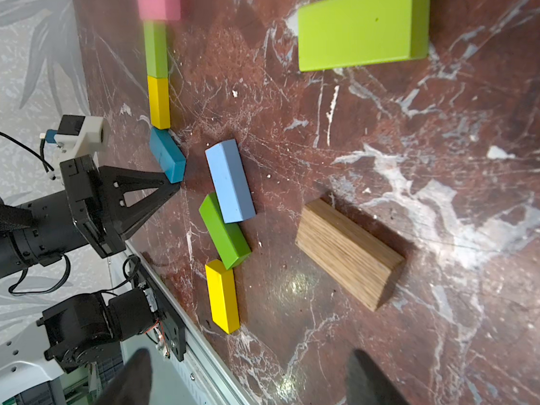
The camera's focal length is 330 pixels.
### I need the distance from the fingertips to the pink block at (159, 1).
Approximately 28.3 centimetres.

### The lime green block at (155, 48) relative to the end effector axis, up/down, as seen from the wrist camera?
5.0 centimetres up.

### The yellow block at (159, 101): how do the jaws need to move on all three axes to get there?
9.5 centimetres left, 0.1 centimetres up and 27.3 centimetres forward.

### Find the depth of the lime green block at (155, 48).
Approximately 32.0 centimetres.

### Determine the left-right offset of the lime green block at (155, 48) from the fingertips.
9.3 centimetres left.

